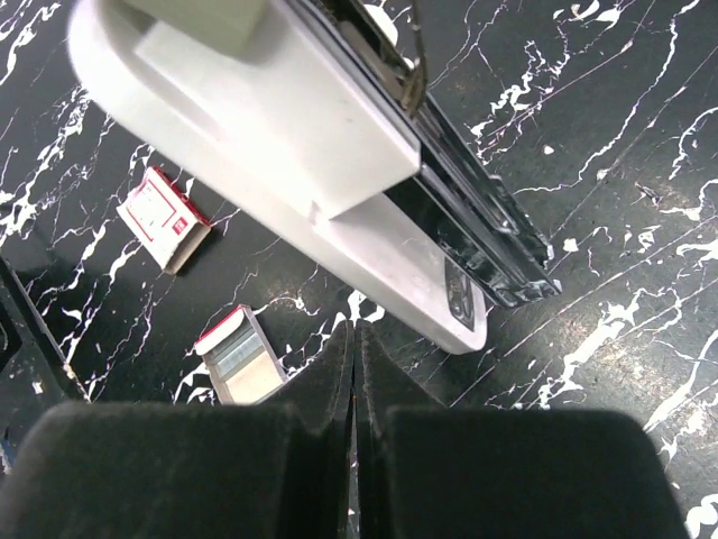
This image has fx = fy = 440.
Which is closer to the camera if you compare the surface at (318, 274) and the surface at (117, 368)?

surface at (318, 274)

Which is closer to the camera if you compare the surface at (509, 46) and the surface at (67, 90)?

surface at (509, 46)

Which is closer to the camera if you compare the surface at (655, 163) and the surface at (267, 372)?

surface at (655, 163)

